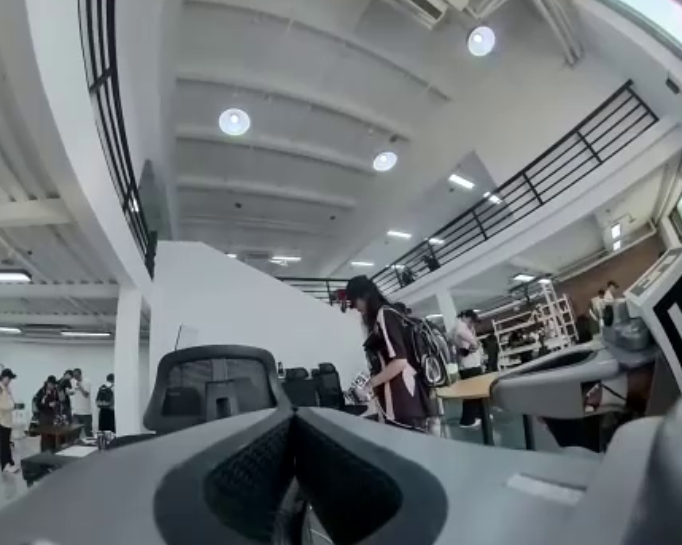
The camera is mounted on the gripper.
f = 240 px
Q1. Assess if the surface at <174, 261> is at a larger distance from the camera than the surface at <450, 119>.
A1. no

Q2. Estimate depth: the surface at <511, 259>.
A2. The camera is 4.40 m from the surface at <511, 259>.

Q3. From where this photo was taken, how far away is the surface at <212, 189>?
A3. That's 5.38 m.

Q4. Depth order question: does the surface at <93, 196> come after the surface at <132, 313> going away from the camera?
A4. no

